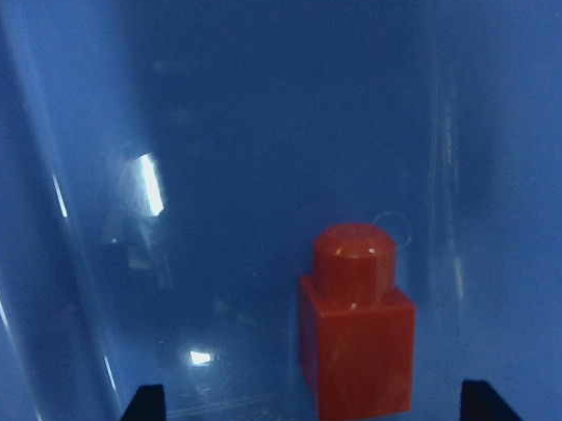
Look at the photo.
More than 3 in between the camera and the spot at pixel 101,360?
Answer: Yes
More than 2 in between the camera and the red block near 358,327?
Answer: Yes
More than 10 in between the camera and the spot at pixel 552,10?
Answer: No
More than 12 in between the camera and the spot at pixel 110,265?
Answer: No
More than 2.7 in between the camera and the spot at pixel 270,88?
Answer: Yes
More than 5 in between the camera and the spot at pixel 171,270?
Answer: Yes
